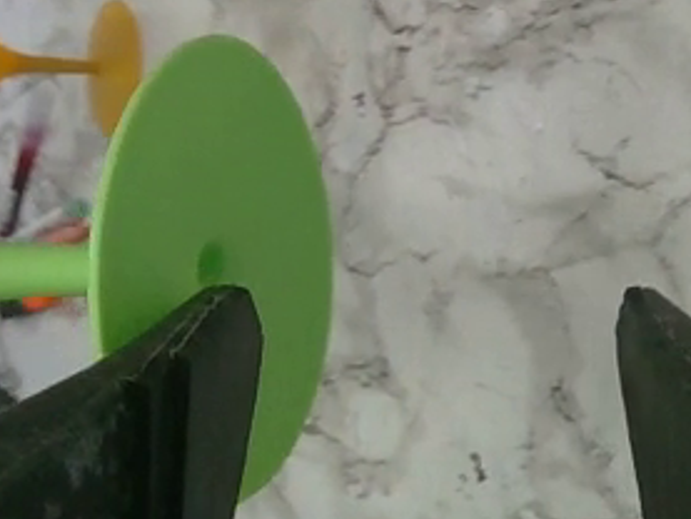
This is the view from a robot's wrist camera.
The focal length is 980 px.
Find the distance between the spot at pixel (158, 432) and the camera. A rough figure will do. -> 107 mm, roughly.
depth check: the spot at pixel (552, 203) vs the spot at pixel (390, 318), which is farther -> The spot at pixel (390, 318), by depth.
Which has the larger distance to the camera, the spot at pixel (405, 63) or the spot at pixel (634, 28)? -> The spot at pixel (405, 63).
Could you check which is nearer to the camera, the spot at pixel (507, 477) or the spot at pixel (240, 390)? -> The spot at pixel (240, 390), by the look of it.
What distance is there between the spot at pixel (405, 63) and the spot at pixel (507, 477)? A rough figure will do. -> Estimated: 141 mm.
